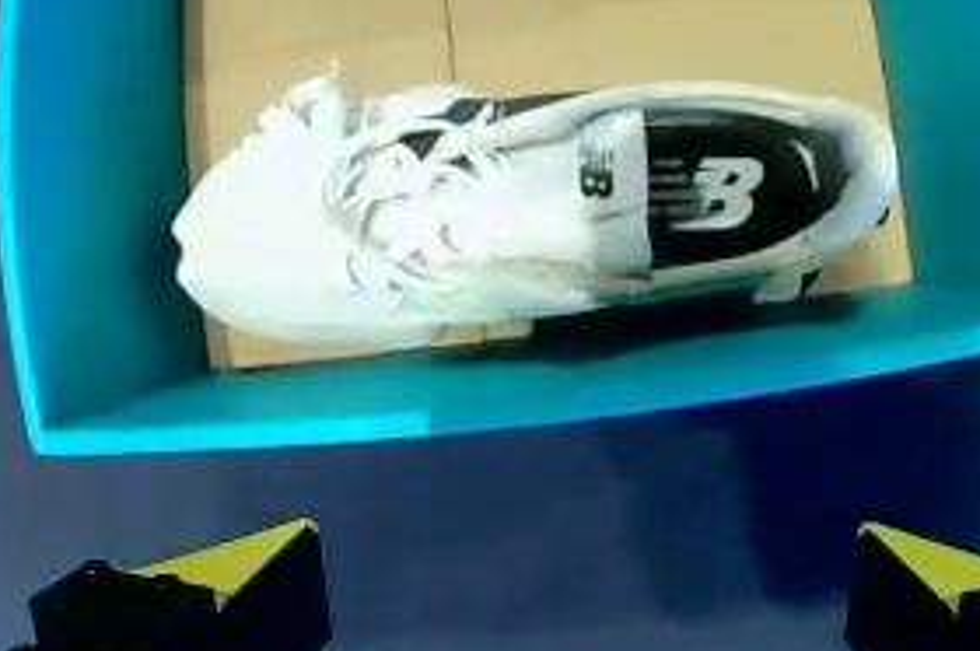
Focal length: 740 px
The width of the white sneaker is 72mm.
The camera sees the white sneaker at a depth of 251mm.
